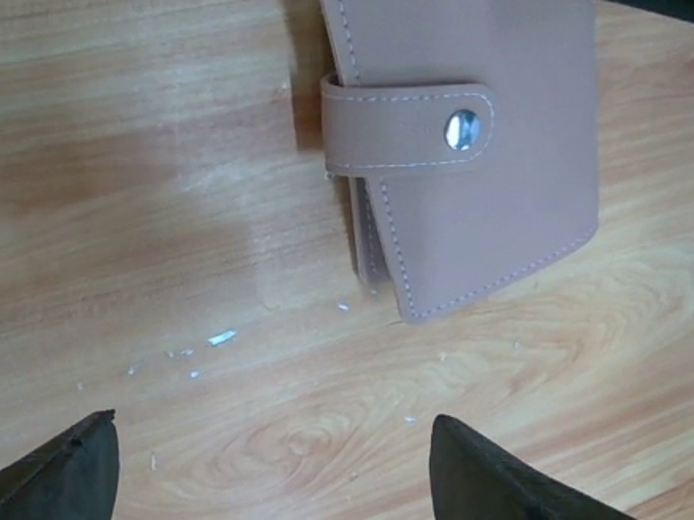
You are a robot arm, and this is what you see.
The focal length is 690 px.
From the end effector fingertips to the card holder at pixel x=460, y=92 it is 93 mm.
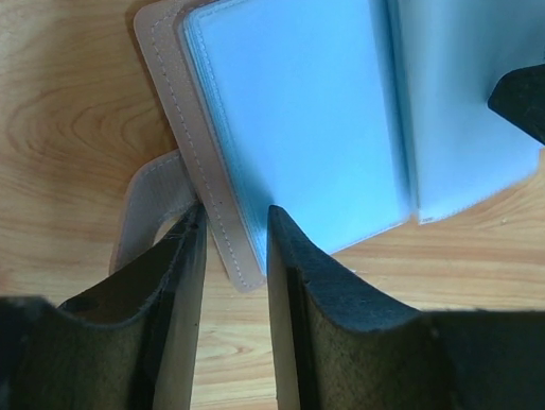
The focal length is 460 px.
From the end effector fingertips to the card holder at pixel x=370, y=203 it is 50 mm.
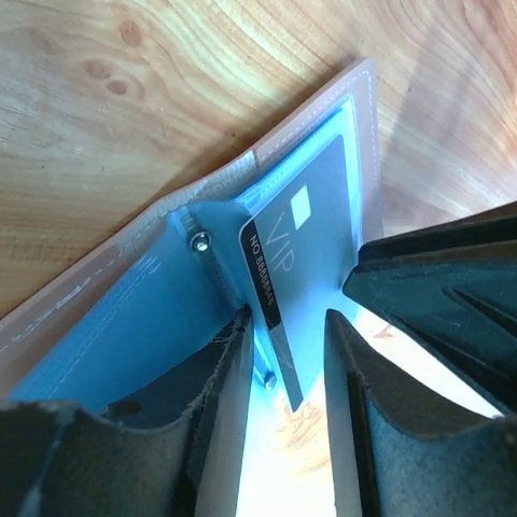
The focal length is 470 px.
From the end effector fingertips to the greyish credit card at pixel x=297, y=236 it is 27 mm.
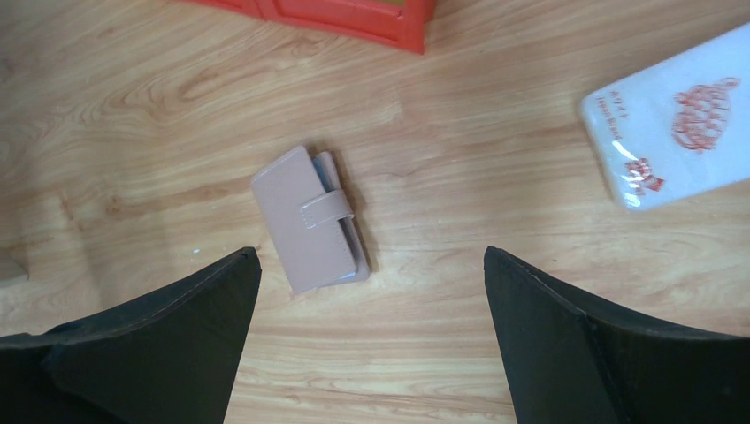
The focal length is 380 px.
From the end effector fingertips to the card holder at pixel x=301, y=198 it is 155 mm.
